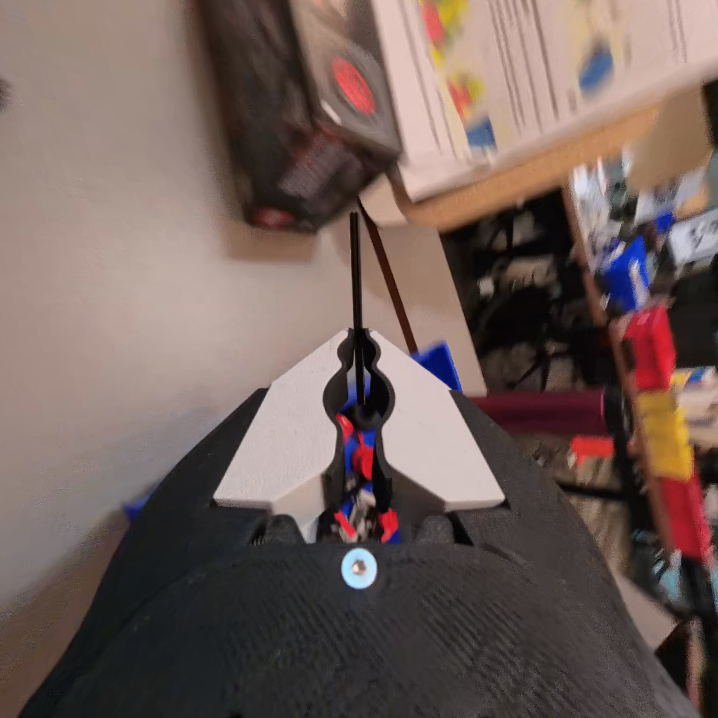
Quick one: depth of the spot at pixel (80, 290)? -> I'd say 21.7 centimetres.
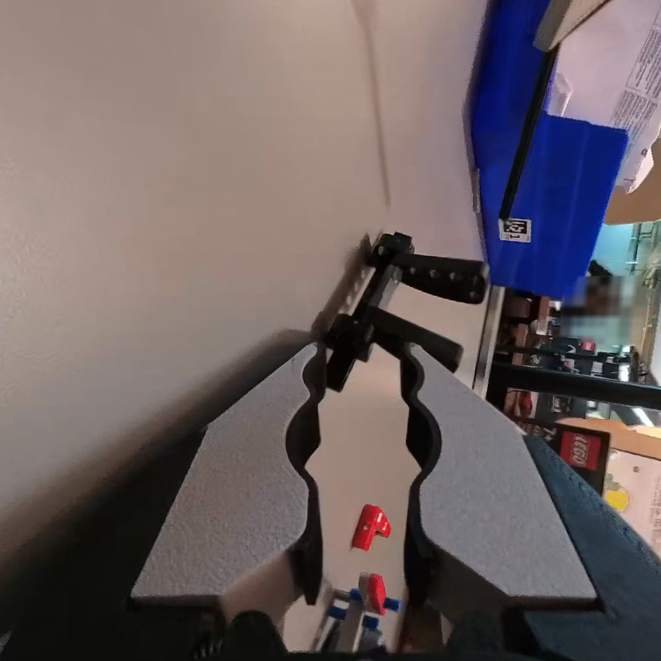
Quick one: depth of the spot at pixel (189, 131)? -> I'd say 9.9 centimetres.
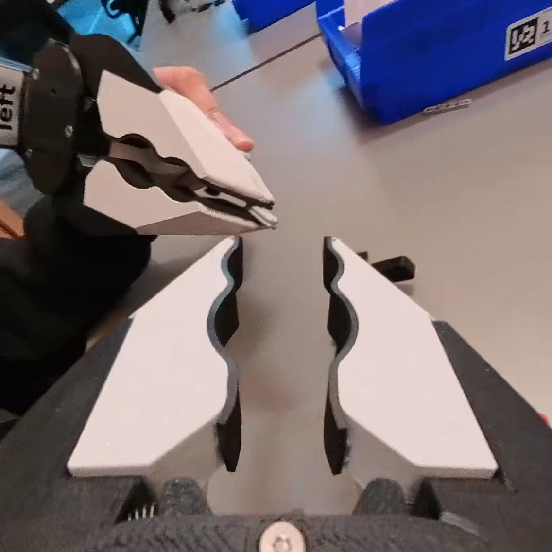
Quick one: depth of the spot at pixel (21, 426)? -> I'd say 6.9 centimetres.
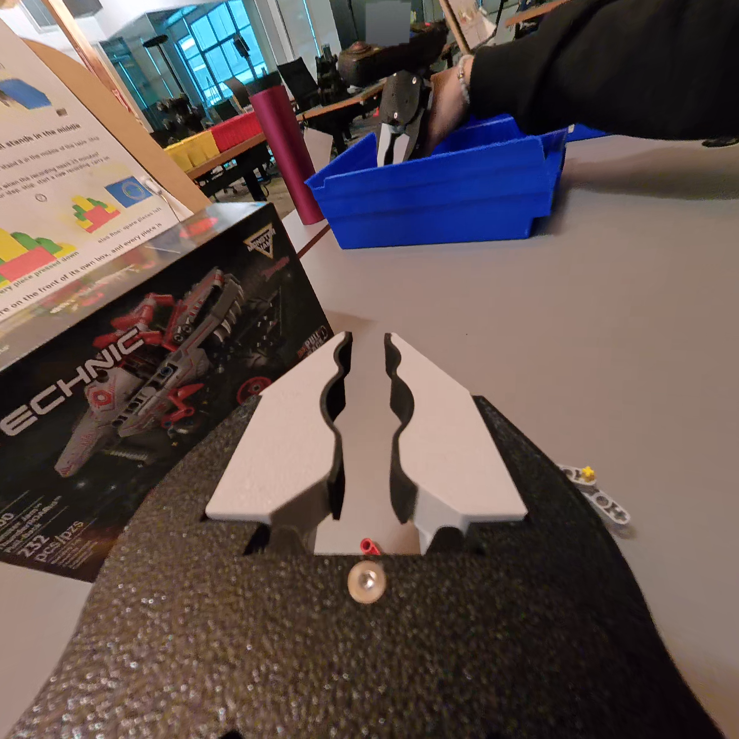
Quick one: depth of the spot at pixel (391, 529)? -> I'd say 18.6 centimetres.
